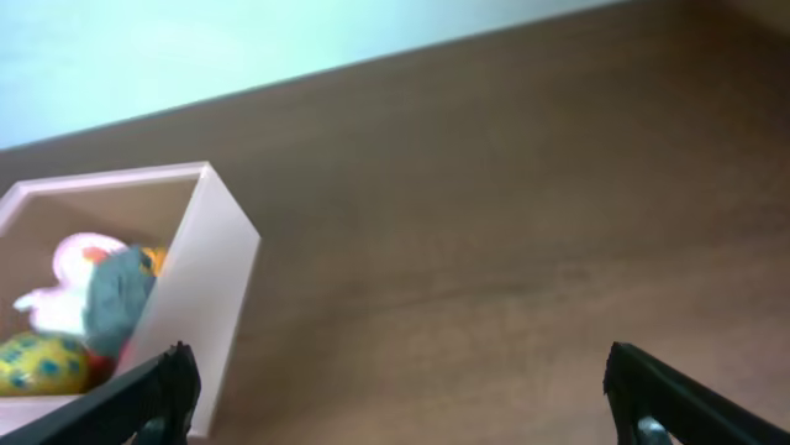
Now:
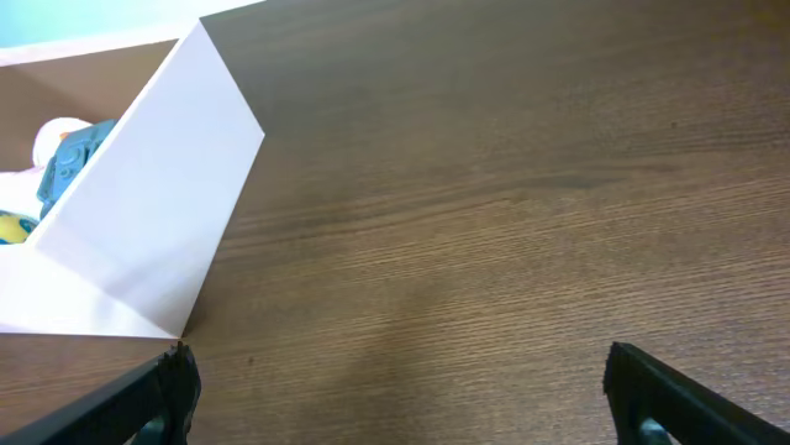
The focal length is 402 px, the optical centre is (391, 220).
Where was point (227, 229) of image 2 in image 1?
[239, 334]
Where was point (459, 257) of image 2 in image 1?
[430, 363]
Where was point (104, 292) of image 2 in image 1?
hidden
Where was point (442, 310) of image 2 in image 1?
[418, 410]
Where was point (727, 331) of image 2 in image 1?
hidden
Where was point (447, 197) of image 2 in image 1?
[419, 307]
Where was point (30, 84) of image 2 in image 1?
[61, 208]
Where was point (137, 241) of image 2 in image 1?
hidden
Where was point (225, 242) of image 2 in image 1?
[238, 348]
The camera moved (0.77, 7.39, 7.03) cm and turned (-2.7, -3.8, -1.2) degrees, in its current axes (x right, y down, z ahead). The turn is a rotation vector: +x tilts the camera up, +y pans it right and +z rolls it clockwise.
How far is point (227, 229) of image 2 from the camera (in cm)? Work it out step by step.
In image 1: (239, 334)
Lens distortion: small
Without the rotation = (239, 334) rotated by (2.7, 3.8, 1.2) degrees = (268, 309)
Parallax in y = 309 - 229 = 80 px
Pixels from centre = 309 - 220 = 89 px
Depth = (focal length × move down - pixels from centre × move ahead) / parallax = (402 × 7.39 - 89 × 7.03) / 80 = (2970.78 - 625.67) / 80 = 2345.11 / 80 = 29.3 cm
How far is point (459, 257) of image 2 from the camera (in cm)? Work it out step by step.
In image 1: (430, 363)
Lens distortion: small
Without the rotation = (430, 363) rotated by (2.7, 3.8, 1.2) degrees = (454, 344)
Parallax in y = 344 - 257 = 87 px
Pixels from centre = 344 - 220 = 124 px
Depth = (focal length × move down - pixels from centre × move ahead) / parallax = (402 × 7.39 - 124 × 7.03) / 87 = (2970.78 - 871.72) / 87 = 2099.06 / 87 = 24.1 cm
